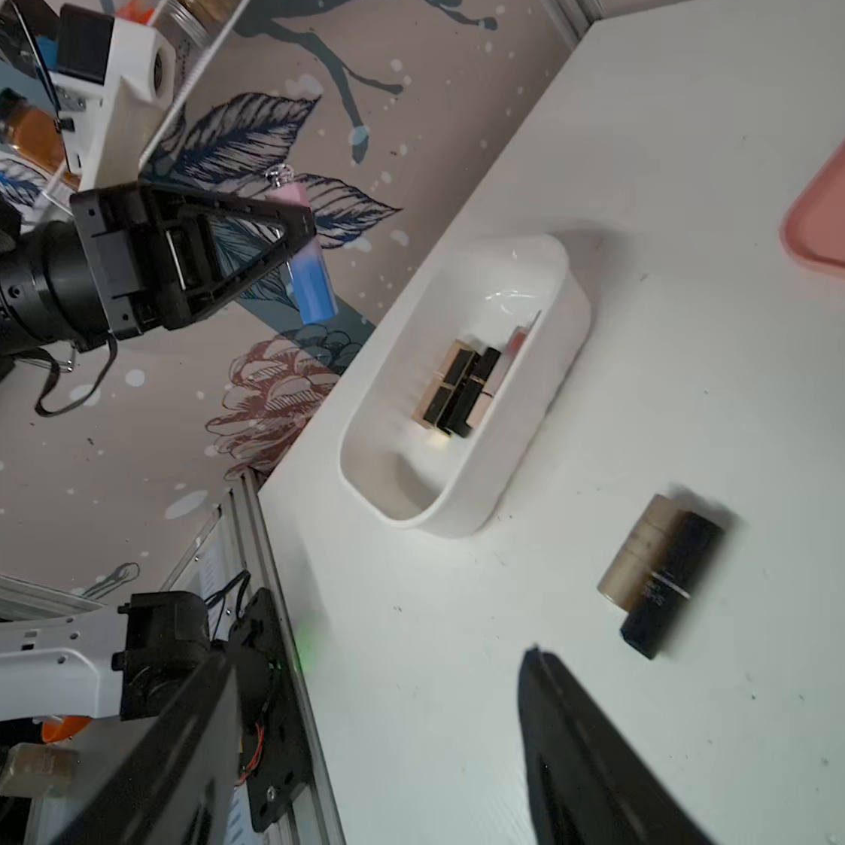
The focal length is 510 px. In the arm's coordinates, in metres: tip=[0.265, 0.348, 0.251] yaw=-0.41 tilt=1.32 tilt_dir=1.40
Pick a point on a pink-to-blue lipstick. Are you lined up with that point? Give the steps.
Pink-to-blue lipstick: at (305, 262)
Going straight down, the gripper lands at: (752, 815)
Gap right in the image ≈ -0.066 m
Gap up in the image ≈ 0.210 m
Image right, in the arm's axes = (cos(yaw), sin(yaw)) = (cos(-0.41), sin(-0.41)) = (0.917, -0.399)
Image up, in the arm's axes = (-sin(yaw), cos(yaw)) = (0.399, 0.917)
Move = gap right × image right + gap up × image up = -0.066 × (0.917, -0.399) + 0.210 × (0.399, 0.917) = (0.023, 0.219) m
Goal = tip + move = (0.265, 0.348) + (0.023, 0.219) = (0.288, 0.567) m
Distance to move = √(0.023² + 0.219²) = 0.220 m
Lined up (within 0.02 m)? 0.220 ≥ 0.02, so no
